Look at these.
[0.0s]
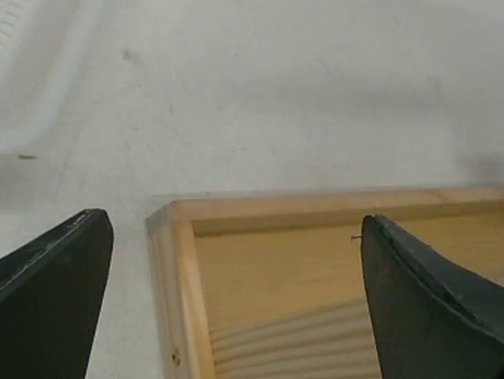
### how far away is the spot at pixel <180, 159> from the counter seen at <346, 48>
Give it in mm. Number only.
252

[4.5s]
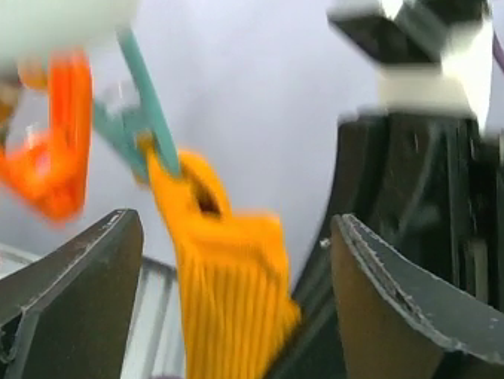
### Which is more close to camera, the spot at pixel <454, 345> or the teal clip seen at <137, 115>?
spot at pixel <454, 345>

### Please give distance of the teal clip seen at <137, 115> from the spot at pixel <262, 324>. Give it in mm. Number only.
87

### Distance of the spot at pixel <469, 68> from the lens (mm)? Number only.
231

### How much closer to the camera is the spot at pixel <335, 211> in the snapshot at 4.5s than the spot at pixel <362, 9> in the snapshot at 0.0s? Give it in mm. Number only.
415

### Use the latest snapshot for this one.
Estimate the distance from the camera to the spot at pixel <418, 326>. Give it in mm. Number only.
79

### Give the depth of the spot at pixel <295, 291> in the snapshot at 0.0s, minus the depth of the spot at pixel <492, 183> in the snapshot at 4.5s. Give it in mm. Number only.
272

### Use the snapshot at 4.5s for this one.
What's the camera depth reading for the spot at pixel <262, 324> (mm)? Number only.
214

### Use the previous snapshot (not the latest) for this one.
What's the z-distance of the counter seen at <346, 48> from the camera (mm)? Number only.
632

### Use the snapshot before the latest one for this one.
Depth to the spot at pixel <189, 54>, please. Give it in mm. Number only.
524

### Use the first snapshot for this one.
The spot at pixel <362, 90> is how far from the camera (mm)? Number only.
625

